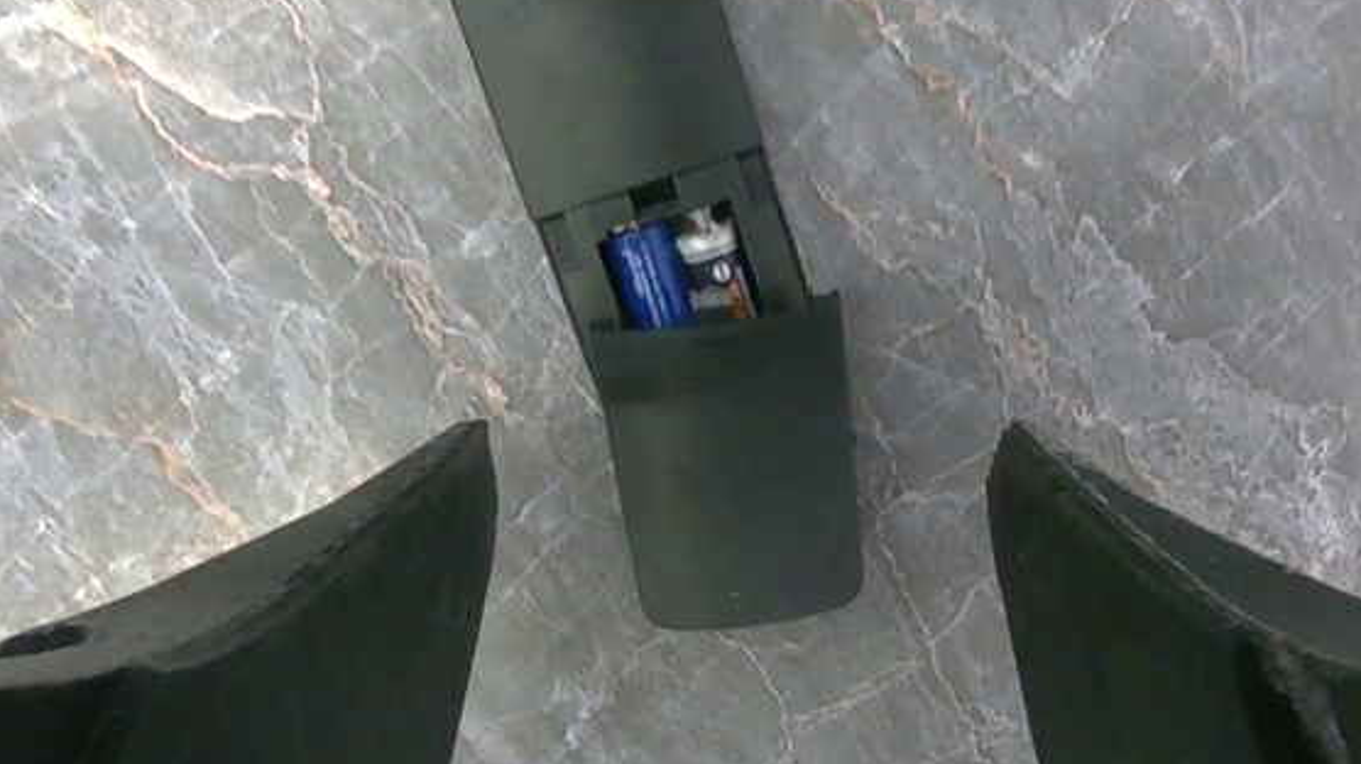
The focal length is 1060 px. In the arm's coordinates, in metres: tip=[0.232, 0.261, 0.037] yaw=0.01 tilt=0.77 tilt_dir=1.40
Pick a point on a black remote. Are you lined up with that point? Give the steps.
Black remote: at (564, 3)
Spot straight below the gripper: (727, 418)
Error right in the image ≈ -0.023 m
Error up in the image ≈ 0.062 m
Image right, in the arm's axes = (cos(yaw), sin(yaw)) = (cos(0.01), sin(0.01)) = (1.000, 0.010)
Image up, in the arm's axes = (-sin(yaw), cos(yaw)) = (-0.010, 1.000)
Move = error right * image right + error up * image up = -0.023 * (1.000, 0.010) + 0.062 * (-0.010, 1.000) = (-0.024, 0.062) m
Target = tip + move = (0.232, 0.261) + (-0.024, 0.062) = (0.208, 0.323) m
Distance to move = sqrt((-0.024)^2 + 0.062^2) = 0.066 m
Lined up (within 0.02 m)? 0.066 >= 0.02, so no
